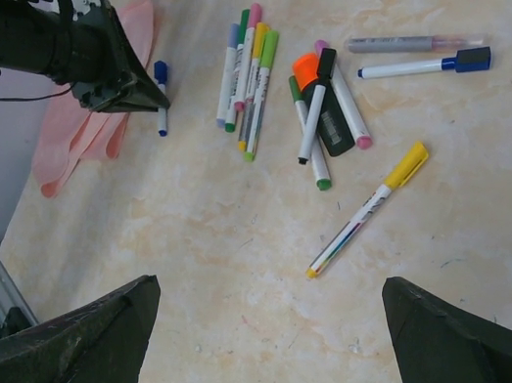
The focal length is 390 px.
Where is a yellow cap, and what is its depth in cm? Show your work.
Pixel: (417, 155)
Opposite edges: (390, 188), (424, 147)
Size in the image = sqrt((424 - 390)^2 + (188 - 147)^2) = 53 px
Actual size: about 4.0 cm
Distance = focal length * actual size / size in the image = 390 * 4.0 / 53 = 29.4 cm
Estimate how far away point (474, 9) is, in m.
0.298
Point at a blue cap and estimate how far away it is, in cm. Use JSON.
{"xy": [161, 69], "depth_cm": 49.6}
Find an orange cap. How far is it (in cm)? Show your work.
Pixel: (304, 67)
Opposite edges: (295, 76), (317, 67)
Size in the image = sqrt((317 - 295)^2 + (76 - 67)^2) = 24 px
Actual size: about 2.3 cm
Distance = focal length * actual size / size in the image = 390 * 2.3 / 24 = 37.4 cm
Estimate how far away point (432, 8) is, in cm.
31.8
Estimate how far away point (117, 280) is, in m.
0.488
